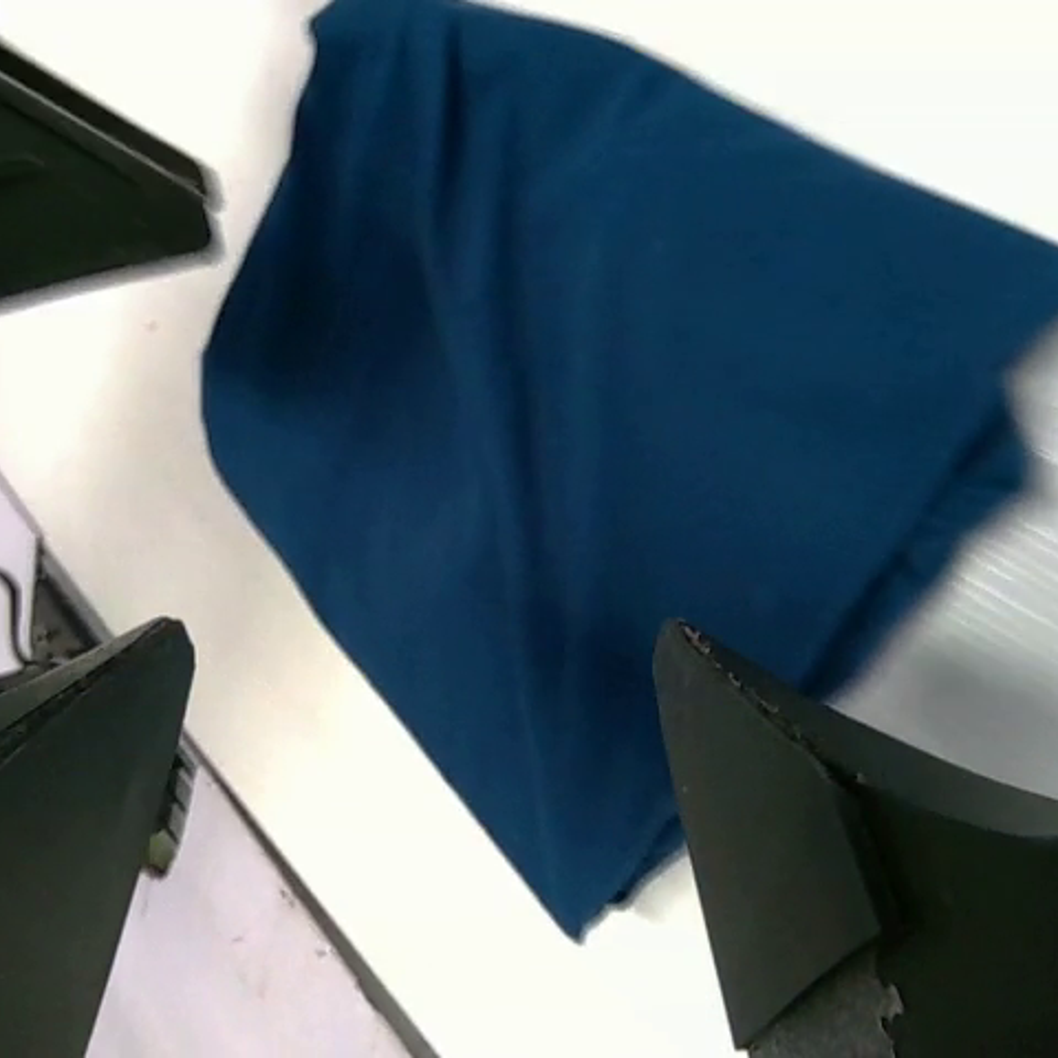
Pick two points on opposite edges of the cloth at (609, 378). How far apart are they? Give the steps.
Actual size ≈ 22.6 cm
Edges: (434, 759), (736, 105)
Size in the image = sqrt((736 - 434)^2 + (759 - 105)^2) = 720 px
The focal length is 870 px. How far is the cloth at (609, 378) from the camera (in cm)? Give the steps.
Depth = focal length * actual size / size in the image = 870 * 22.6 / 720 = 27.3 cm
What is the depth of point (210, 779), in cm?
48.2
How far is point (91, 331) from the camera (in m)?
0.508
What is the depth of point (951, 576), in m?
0.201
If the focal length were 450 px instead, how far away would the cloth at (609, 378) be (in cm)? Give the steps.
Depth = focal length * actual size / size in the image = 450 * 22.6 / 720 = 14.1 cm
